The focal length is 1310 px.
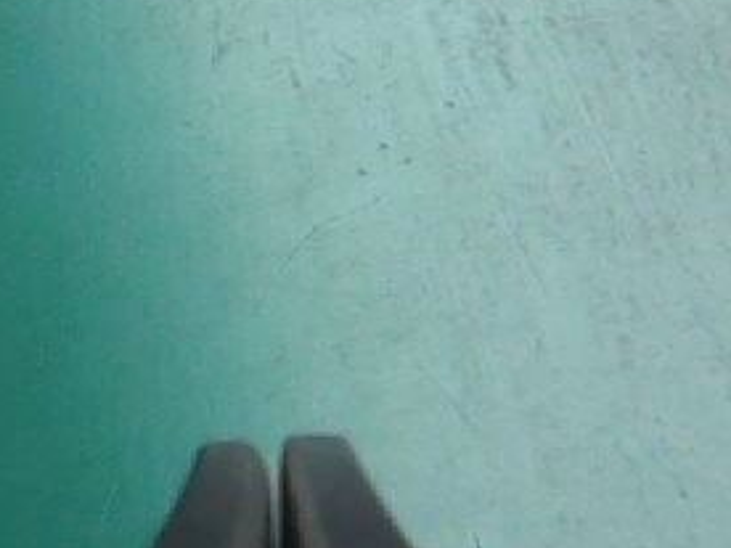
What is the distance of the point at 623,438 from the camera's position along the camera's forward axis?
419 millimetres

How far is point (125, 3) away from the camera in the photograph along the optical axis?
51.8 centimetres

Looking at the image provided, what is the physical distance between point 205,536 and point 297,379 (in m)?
0.338

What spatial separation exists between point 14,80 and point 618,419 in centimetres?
26.1

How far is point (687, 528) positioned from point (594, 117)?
0.150 meters

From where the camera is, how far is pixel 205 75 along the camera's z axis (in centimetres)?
49.8

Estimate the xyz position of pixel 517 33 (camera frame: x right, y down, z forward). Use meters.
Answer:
(0.057, -0.091, 0.497)

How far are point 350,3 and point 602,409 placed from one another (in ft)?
0.619

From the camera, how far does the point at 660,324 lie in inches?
17.20

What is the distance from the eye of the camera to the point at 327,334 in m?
0.442

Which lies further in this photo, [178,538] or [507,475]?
[507,475]

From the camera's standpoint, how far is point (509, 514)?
0.410 meters

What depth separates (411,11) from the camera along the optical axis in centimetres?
50.5

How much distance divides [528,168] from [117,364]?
0.159m

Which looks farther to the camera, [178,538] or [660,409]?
[660,409]

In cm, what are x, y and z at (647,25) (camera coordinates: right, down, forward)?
(10.5, -9.3, 49.4)

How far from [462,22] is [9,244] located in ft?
0.625

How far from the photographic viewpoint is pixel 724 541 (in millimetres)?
402

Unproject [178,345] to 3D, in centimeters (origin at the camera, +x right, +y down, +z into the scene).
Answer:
(-6.3, 2.4, 44.3)

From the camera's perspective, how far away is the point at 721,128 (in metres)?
0.470
